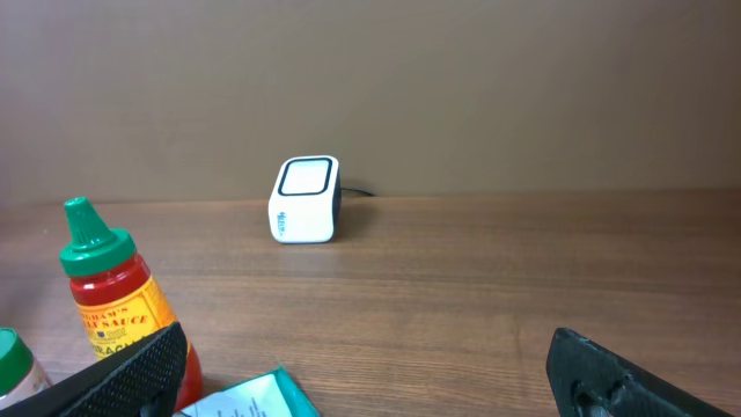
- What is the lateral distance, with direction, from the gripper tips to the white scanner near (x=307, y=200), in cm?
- 8.3cm left
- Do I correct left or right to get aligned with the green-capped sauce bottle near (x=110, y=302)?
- left
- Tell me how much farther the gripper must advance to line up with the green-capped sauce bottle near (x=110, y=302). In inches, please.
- roughly 4.5in
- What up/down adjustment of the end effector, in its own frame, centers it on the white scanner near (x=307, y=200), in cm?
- 13.1cm down
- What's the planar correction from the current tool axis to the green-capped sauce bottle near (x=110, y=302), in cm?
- 16.2cm left; 8.1cm down
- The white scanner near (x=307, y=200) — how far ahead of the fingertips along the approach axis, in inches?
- roughly 15.4in
